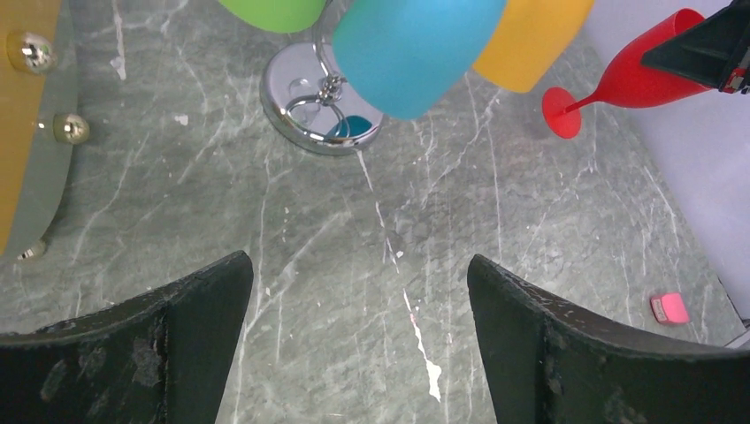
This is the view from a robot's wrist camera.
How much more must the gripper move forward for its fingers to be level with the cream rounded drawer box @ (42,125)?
117 millimeters
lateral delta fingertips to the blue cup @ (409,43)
right 24 millimeters
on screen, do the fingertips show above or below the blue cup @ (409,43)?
below
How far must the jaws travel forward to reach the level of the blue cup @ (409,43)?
120 millimeters
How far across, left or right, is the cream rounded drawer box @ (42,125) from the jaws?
left 211 millimeters
